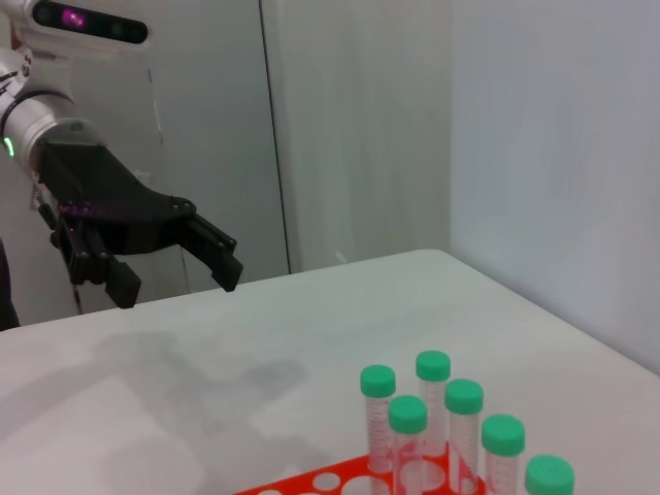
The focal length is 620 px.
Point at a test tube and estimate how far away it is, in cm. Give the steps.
Pixel: (502, 432)
Endpoints: (486, 454), (520, 454)
Size in pixels = 520 − 486 = 34 px
Real size ≈ 1.7 cm
Depth = focal length × real size ÷ size in pixels = 620 × 1.7 ÷ 34 = 31.0 cm
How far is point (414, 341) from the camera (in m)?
0.672
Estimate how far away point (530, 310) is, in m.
0.721
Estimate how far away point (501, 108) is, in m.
0.717
